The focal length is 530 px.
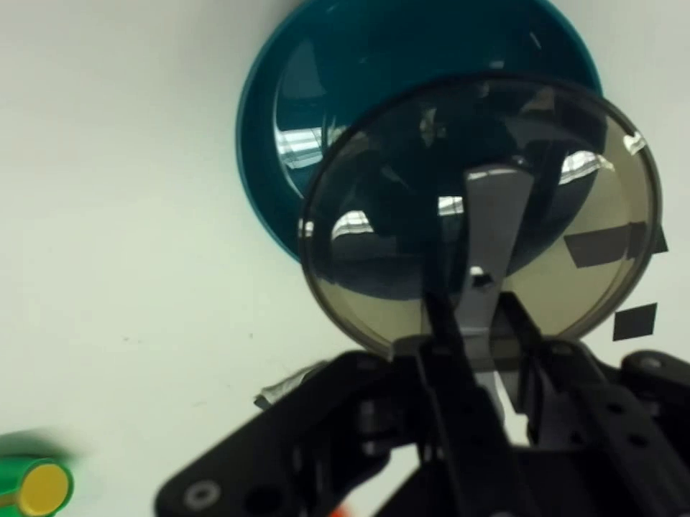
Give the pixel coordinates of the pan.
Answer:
(369,64)

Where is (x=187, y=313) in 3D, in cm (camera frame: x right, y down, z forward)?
(-7.4, 2.6, 25.4)

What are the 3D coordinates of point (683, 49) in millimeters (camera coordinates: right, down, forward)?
(111, -69, 169)

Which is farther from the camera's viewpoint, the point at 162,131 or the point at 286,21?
the point at 162,131

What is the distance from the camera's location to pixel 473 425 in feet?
0.302

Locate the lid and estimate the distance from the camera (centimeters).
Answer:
[455,193], 15.1 centimeters

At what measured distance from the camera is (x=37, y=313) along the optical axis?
0.258m

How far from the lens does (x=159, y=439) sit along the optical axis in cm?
32.1

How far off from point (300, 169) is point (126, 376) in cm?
16.3

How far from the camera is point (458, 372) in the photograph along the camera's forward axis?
0.115 m

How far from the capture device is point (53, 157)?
0.204 m

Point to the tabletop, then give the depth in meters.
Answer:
(110, 237), 0.227 meters

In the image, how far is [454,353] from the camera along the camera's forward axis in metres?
0.124

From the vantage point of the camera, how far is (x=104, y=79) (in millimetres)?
185

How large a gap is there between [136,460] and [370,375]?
0.279 m

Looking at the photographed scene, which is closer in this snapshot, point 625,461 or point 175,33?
point 625,461

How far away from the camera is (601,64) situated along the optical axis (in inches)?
6.79

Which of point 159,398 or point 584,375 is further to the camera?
point 159,398

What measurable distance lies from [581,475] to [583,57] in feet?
0.400

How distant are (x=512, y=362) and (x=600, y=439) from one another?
0.170 feet
